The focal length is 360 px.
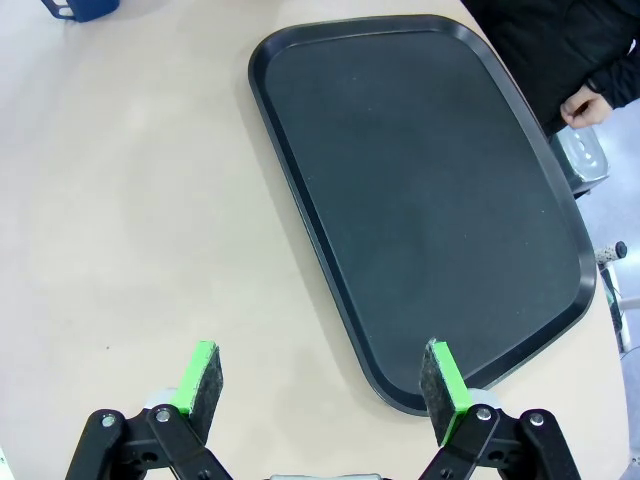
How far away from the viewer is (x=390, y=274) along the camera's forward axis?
26.1 cm

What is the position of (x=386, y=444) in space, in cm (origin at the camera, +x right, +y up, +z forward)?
(4.8, -14.5, 23.6)

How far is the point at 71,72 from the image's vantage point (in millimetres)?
256

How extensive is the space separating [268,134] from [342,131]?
5.9 cm

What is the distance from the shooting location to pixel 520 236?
289 mm

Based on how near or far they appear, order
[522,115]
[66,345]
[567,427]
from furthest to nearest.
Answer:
[522,115]
[567,427]
[66,345]

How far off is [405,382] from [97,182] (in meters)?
0.280

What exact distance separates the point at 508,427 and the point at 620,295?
1.804 m

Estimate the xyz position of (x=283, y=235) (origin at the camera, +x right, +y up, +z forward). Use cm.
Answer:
(-2.7, 0.9, 25.7)

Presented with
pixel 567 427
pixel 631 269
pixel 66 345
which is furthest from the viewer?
pixel 631 269

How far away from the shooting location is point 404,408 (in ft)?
0.752

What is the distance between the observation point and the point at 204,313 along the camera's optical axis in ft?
0.776

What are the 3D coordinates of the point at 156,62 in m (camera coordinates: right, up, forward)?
(-0.149, 0.167, 0.271)

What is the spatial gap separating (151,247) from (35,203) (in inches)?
4.71

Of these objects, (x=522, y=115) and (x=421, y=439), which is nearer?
(x=421, y=439)

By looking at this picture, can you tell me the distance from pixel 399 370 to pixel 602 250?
1584 millimetres

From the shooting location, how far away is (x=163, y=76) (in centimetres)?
26.9

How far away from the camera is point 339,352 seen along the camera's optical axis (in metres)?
0.246

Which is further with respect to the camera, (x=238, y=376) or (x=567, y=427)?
(x=567, y=427)

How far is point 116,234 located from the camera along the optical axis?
23.6 centimetres

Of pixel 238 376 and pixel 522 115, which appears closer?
pixel 238 376

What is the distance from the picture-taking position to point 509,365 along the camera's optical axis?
0.829 ft

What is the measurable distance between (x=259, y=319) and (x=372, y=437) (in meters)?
0.120
